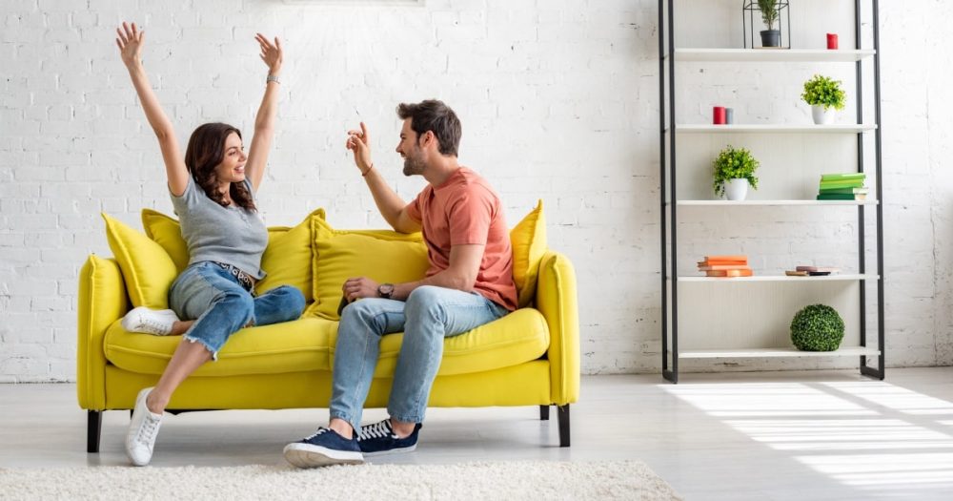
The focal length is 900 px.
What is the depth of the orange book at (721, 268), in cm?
434.8
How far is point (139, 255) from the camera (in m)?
2.914
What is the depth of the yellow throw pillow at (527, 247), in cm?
309.0
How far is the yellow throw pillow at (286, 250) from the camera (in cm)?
327.9
